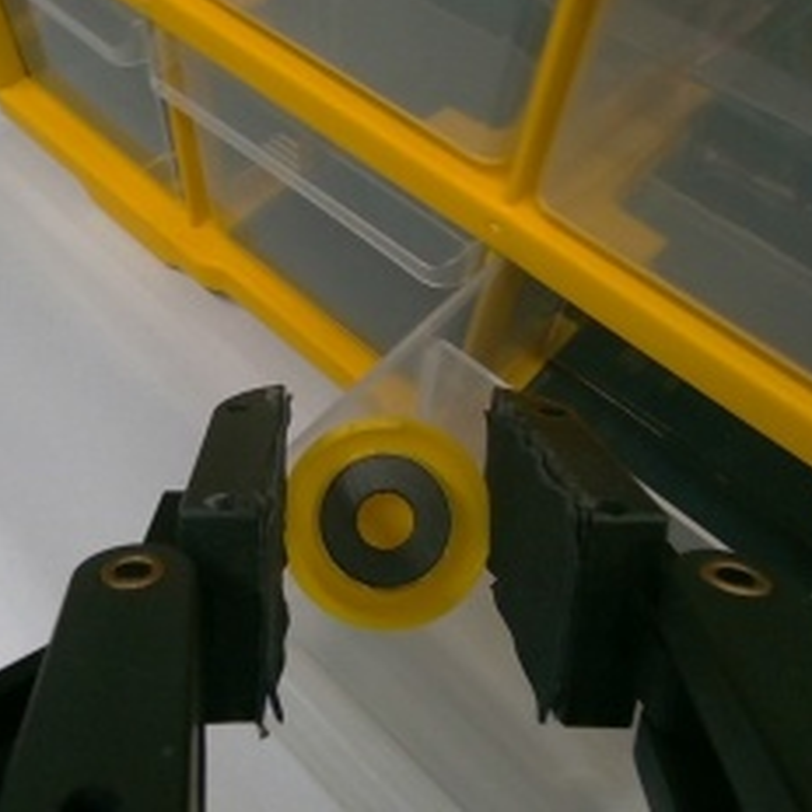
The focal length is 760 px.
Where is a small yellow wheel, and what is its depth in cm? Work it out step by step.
Position in the image: (386, 502)
Edge pixels: (388, 418), (388, 628)
Apparent size = 628 - 418 = 210 px
Physical size ≈ 2.4 cm
Distance from the camera = focal length * physical size / apparent size = 760 * 2.4 / 210 = 8.7 cm
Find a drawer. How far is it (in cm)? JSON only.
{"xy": [355, 264], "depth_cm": 23.3}
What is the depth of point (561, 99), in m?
0.141
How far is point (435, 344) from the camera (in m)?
0.169
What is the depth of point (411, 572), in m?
0.087
